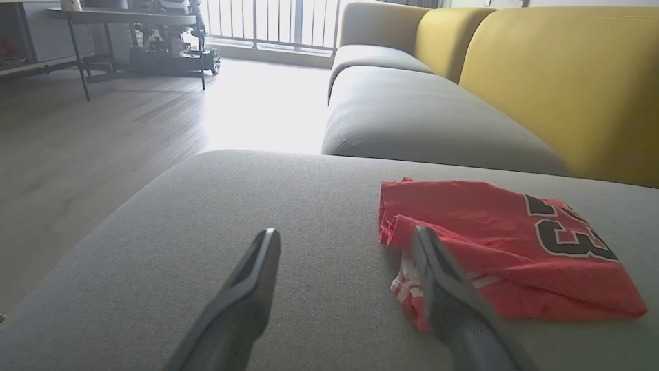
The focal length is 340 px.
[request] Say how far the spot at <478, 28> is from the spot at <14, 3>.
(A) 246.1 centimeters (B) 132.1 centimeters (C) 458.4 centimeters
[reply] A
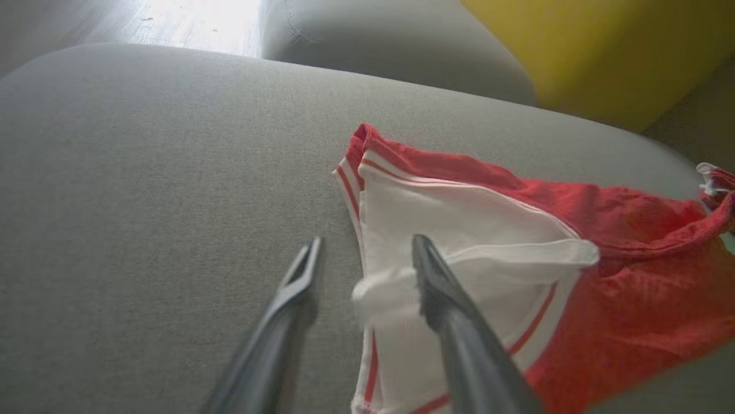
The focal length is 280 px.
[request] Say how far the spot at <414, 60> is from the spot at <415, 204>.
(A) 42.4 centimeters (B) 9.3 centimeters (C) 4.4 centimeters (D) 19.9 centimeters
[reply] A
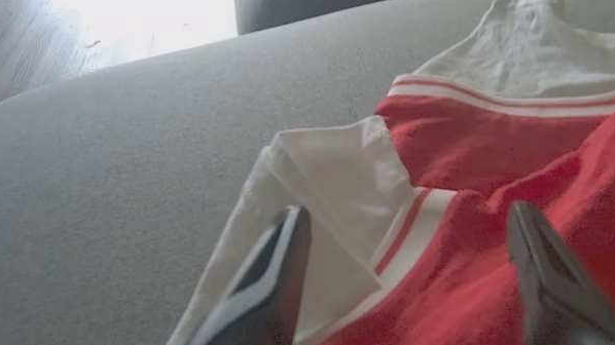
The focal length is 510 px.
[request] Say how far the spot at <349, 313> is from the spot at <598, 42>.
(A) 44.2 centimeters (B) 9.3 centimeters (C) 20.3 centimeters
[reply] C
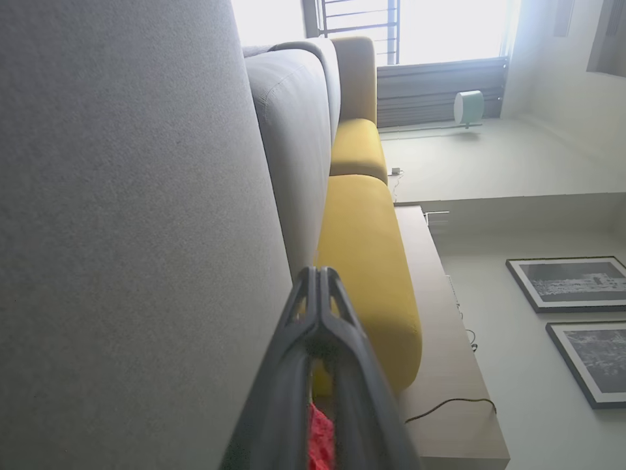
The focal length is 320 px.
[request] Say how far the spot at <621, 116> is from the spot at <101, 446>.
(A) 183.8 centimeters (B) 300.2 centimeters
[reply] B
